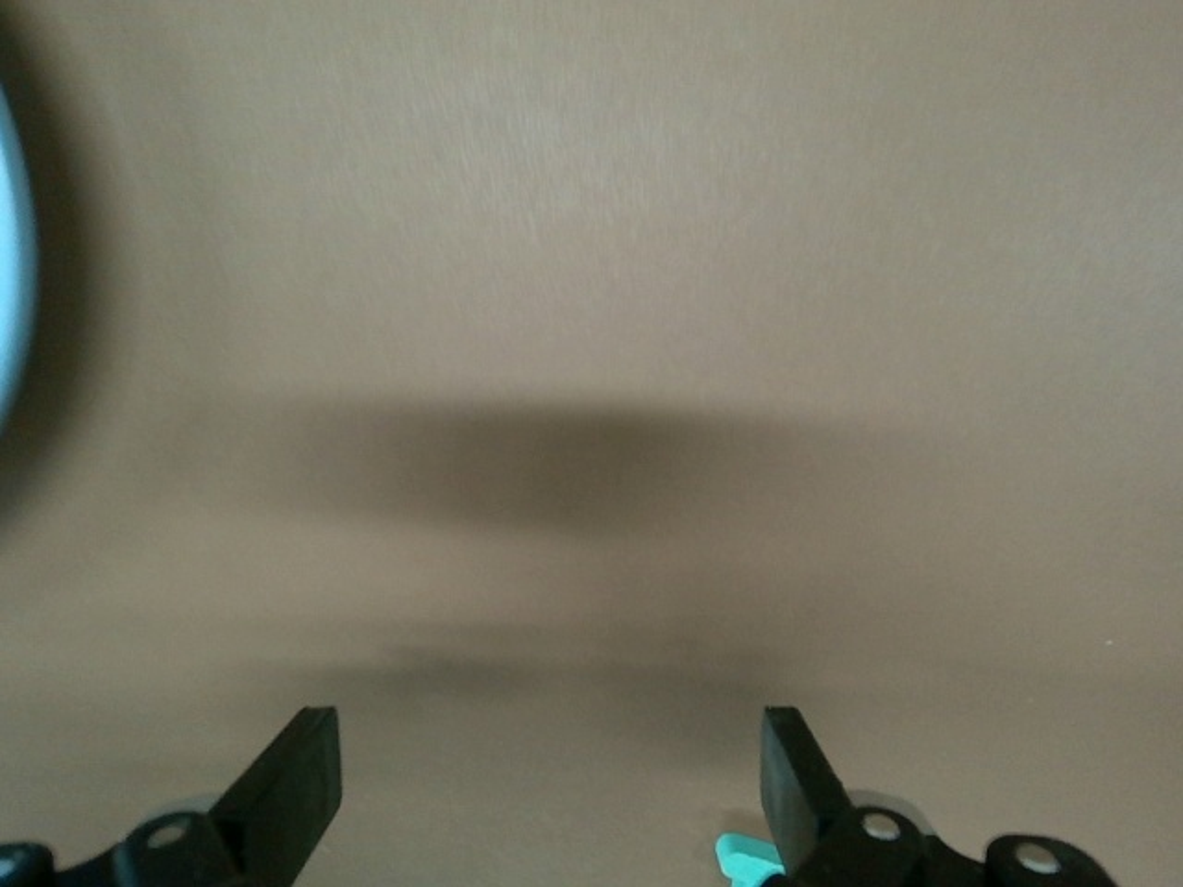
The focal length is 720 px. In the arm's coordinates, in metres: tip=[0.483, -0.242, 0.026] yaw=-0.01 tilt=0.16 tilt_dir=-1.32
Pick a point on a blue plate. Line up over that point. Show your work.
Blue plate: pixel (19, 257)
Spot straight below the gripper: (554, 647)
Offset right in the picture ≈ -0.105 m
Offset up in the picture ≈ 0.105 m
Picture right, in the arm's axes = (cos(yaw), sin(yaw)) = (cos(-0.01), sin(-0.01)) = (1.000, -0.010)
Picture up, in the arm's axes = (-sin(yaw), cos(yaw)) = (0.010, 1.000)
Move = offset right * picture right + offset up * picture up = -0.105 * (1.000, -0.010) + 0.105 * (0.010, 1.000) = (-0.104, 0.106) m
Target = tip + move = (0.483, -0.242) + (-0.104, 0.106) = (0.379, -0.136) m
Distance to move = sqrt((-0.104)^2 + 0.106^2) = 0.148 m
Already lined up (within 0.02 m)? 0.148 >= 0.02, so no
